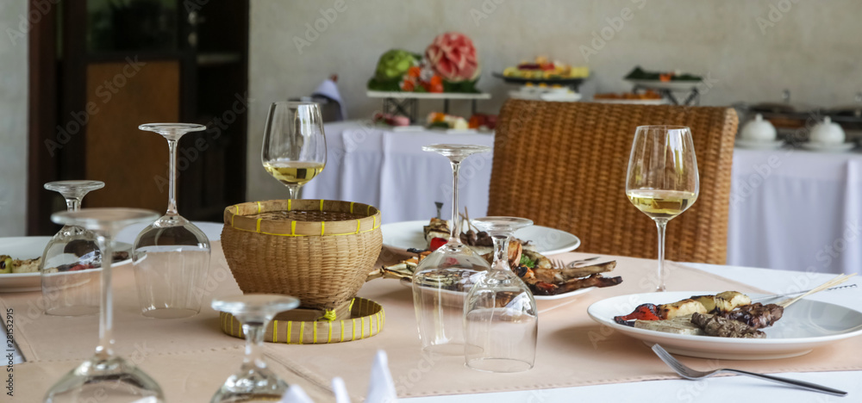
Q1. Compute the depth of the silver fork at (702,375) in camera coordinates. I need it in m. A rough figure will do. Reply in plain English.
A1. The silver fork at (702,375) is at a depth of 1.2m.

Q2. How far is the spot at pixel (446,259) from me, looking through this camera (m)? A rough figure will do. Reply in plain English.
A2. The camera is separated from the spot at pixel (446,259) by 1.3m.

Q3. Based on this photo, what's the distance between the woven basket lid at (317,330) and the silver fork at (702,375) (m)? A rough figure will do. Reply in plain English.
A3. The 3D distance between the woven basket lid at (317,330) and the silver fork at (702,375) comes to 0.4m.

Q4. Which sits closer to the camera, the wine glass with white wine at (662,177) or the white plate at (530,233), in this frame? Reply in plain English.
A4. Of the wine glass with white wine at (662,177) and the white plate at (530,233), the camera is closer to the wine glass with white wine.

Q5. What is the true 3D distance from the upturned wine glass at (446,273) to the wine glass with white wine at (662,177) (m)? A rough figure will do. Reply in plain English.
A5. The distance separating the upturned wine glass at (446,273) and the wine glass with white wine at (662,177) is roughly 0.3m.

Q6. From the spot at pixel (446,259), how far is the white plate at (530,233) (m)? A rough figure will do. Reply in plain English.
A6. The spot at pixel (446,259) and the white plate at (530,233) are 0.5m apart.

